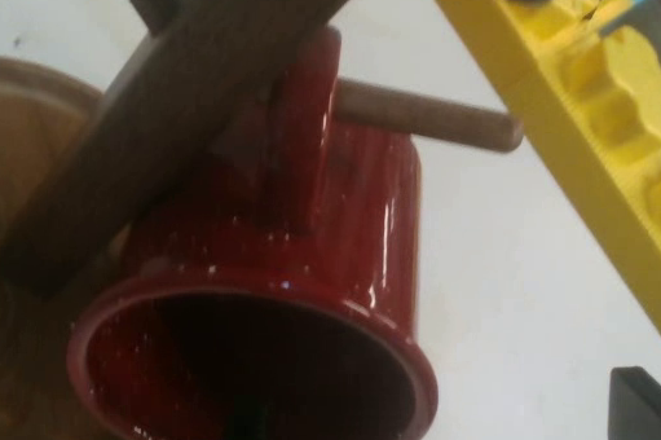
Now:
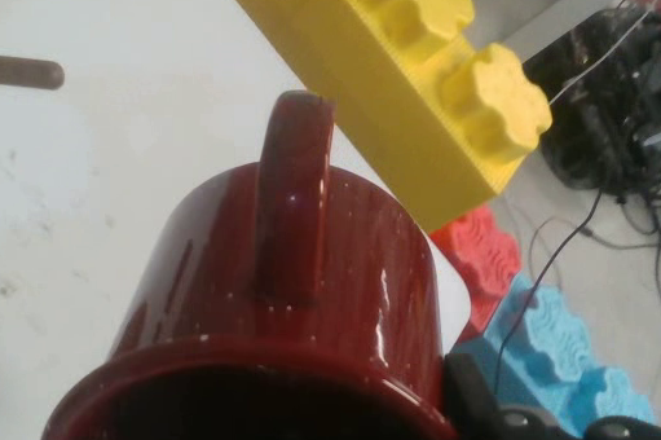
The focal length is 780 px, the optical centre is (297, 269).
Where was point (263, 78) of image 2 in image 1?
[512, 160]
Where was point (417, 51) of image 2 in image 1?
[625, 152]
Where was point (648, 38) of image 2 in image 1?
out of view
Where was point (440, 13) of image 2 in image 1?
[657, 113]
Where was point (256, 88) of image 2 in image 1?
[505, 171]
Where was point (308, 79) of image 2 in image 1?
hidden
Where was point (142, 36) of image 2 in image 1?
hidden
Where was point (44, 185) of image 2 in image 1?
hidden
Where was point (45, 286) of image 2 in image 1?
hidden
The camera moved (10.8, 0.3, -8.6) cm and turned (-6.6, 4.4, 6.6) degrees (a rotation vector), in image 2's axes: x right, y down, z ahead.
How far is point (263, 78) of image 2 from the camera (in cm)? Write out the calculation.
Match in image 1: (512, 160)
Lens distortion: small
Without the rotation = (512, 160) rotated by (6.6, -4.4, -6.6) degrees = (434, 48)
Shift in x = 434 − 263 = 171 px
Pixels from centre = 434 − 297 = 137 px
Depth = (focal length × move right − pixels from centre × move ahead) / shift = (780 × 10.8 − 137 × (-8.6)) / 171 = (8424 − (-1178.2)) / 171 = 9602.2 / 171 = 56.2 cm
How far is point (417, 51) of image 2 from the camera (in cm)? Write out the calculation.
Match in image 1: (625, 152)
Lens distortion: small
Without the rotation = (625, 152) rotated by (6.6, -4.4, -6.6) degrees = (544, 29)
Shift in x = 544 − 417 = 127 px
Pixels from centre = 544 − 297 = 247 px
Depth = (focal length × move right − pixels from centre × move ahead) / shift = (780 × 10.8 − 247 × (-8.6)) / 127 = (8424 − (-2124.2)) / 127 = 10548.2 / 127 = 83.1 cm
